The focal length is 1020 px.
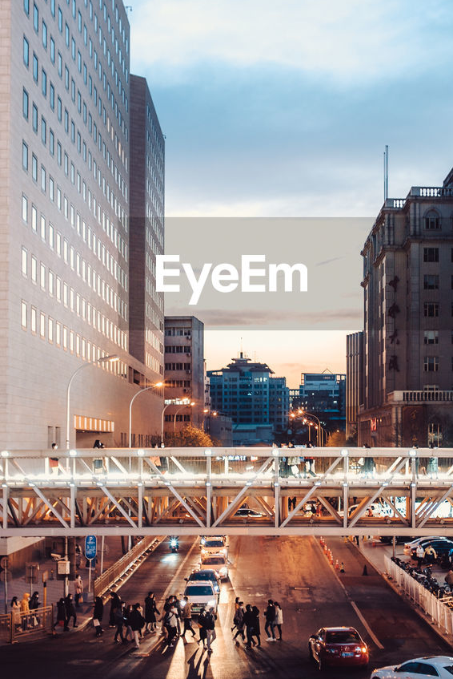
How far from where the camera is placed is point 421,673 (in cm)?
3104

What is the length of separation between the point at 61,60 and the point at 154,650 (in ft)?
150

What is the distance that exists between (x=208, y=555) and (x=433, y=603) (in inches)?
887

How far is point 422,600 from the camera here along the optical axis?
4946 cm

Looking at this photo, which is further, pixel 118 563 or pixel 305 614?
pixel 118 563

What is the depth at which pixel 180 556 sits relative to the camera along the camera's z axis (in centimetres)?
7478

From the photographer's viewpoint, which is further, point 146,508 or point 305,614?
point 305,614

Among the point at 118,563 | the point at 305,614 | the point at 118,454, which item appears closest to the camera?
the point at 118,454

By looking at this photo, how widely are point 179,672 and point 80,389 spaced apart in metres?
45.3

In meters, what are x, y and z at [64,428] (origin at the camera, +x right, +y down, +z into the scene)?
(-11.37, 6.20, 71.99)

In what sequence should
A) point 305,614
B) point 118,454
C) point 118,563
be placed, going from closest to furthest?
point 118,454 → point 305,614 → point 118,563

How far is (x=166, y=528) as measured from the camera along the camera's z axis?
1503 inches

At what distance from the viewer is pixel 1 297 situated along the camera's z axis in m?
55.0

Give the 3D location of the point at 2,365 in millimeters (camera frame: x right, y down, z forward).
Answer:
(-12000, 1362, 54821)

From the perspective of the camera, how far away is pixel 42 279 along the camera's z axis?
2564 inches

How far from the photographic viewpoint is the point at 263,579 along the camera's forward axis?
6210 cm

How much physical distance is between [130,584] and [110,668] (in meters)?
22.7

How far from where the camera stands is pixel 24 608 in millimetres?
45459

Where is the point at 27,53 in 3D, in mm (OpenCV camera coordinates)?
(-11952, -17146, 60227)

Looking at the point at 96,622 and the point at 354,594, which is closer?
the point at 96,622

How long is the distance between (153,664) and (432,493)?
12.1m

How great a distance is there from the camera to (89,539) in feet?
170

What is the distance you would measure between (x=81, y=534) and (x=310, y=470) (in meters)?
18.0
